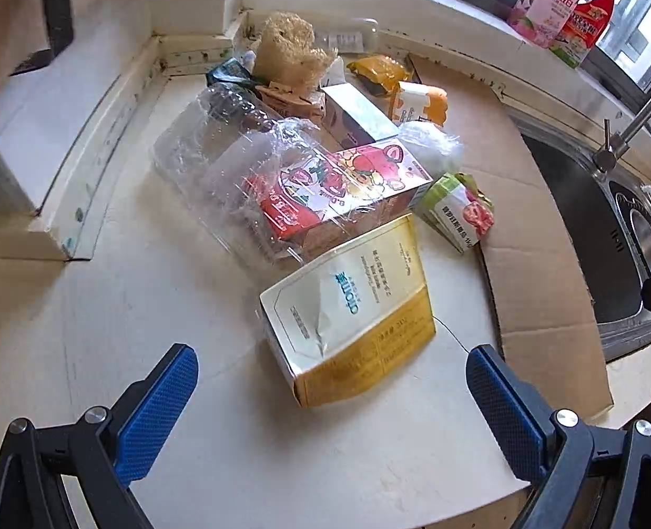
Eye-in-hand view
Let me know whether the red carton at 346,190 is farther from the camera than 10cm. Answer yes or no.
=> Yes
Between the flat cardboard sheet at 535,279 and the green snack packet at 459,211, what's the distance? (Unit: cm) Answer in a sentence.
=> The green snack packet at 459,211 lies at a distance from the flat cardboard sheet at 535,279 of about 11cm.
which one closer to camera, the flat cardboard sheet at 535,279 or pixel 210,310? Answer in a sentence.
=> Between the flat cardboard sheet at 535,279 and pixel 210,310, the one closer to the camera is pixel 210,310.
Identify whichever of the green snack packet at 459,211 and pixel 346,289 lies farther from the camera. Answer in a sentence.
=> Of the two, the green snack packet at 459,211 and pixel 346,289, the farther is the green snack packet at 459,211.
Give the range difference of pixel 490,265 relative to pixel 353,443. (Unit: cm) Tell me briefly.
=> With pixel 353,443 set to zero depth, pixel 490,265 sits at 8cm.
